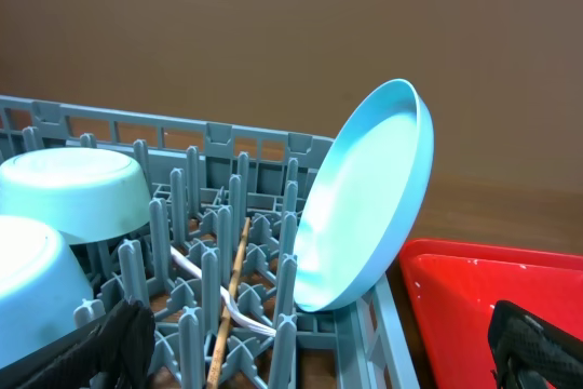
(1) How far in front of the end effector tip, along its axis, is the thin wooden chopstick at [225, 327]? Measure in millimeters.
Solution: roughly 115 millimeters
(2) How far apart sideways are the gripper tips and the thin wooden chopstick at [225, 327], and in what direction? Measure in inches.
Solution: left by 2.8 inches
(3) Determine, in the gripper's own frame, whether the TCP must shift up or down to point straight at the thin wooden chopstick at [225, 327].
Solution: down
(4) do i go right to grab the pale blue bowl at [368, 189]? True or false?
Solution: true
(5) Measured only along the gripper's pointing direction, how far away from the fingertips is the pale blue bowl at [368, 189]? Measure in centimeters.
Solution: roughly 19.4 centimeters
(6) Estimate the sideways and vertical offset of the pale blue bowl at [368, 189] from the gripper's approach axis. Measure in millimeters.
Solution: right by 39 millimeters; down by 52 millimeters
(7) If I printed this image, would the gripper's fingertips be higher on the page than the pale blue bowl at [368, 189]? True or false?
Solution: false
